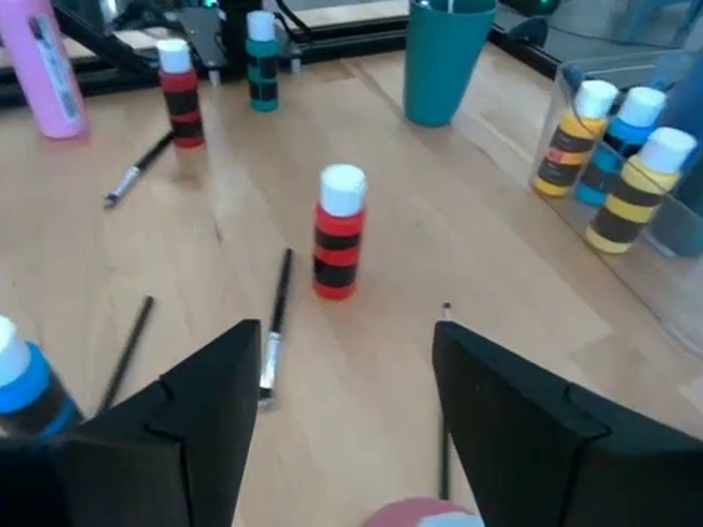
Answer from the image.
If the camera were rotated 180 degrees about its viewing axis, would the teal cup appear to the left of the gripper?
Yes

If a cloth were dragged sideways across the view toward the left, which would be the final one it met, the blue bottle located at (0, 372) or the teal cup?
The blue bottle

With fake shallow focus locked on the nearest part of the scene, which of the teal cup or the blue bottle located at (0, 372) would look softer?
The teal cup

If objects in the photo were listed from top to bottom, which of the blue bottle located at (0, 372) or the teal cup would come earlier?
The teal cup

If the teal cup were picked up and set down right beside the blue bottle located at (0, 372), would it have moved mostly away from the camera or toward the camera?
Toward the camera

